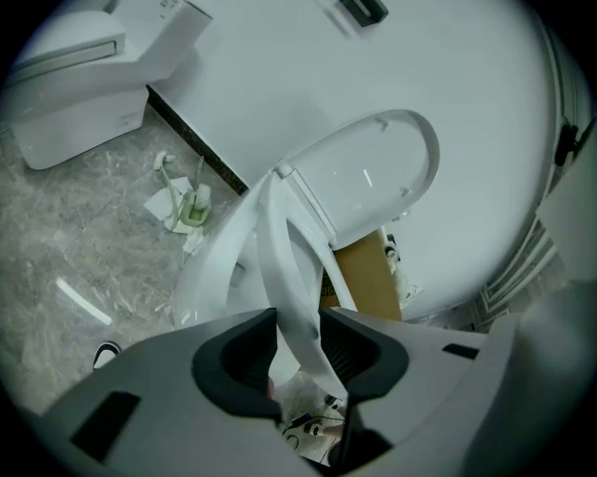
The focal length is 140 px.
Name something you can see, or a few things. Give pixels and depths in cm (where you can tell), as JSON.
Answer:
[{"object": "seat", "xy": [287, 272]}, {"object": "bowl", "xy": [206, 272]}, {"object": "lid", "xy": [375, 175], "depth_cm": 44.7}]

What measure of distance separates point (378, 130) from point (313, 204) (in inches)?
12.67

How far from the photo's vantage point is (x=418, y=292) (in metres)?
1.51

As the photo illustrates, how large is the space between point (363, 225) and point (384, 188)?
161 millimetres

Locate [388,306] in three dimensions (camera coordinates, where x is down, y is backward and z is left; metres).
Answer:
(0.205, -0.376, -0.272)

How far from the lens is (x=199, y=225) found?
0.58 meters

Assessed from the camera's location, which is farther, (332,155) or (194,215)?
(194,215)

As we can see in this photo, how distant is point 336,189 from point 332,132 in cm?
18.9

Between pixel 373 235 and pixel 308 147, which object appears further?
pixel 373 235

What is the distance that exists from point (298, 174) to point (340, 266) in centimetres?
37.8

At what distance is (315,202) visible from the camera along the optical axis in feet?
1.61

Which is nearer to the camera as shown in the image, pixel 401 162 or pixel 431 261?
pixel 401 162

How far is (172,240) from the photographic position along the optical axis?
47.3 cm

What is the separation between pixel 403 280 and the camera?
0.61 meters

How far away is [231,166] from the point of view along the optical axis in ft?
2.37

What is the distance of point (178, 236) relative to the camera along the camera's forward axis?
19.58 inches

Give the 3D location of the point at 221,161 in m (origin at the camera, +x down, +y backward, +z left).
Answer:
(-0.433, -0.698, 0.424)

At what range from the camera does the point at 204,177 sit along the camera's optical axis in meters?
0.68
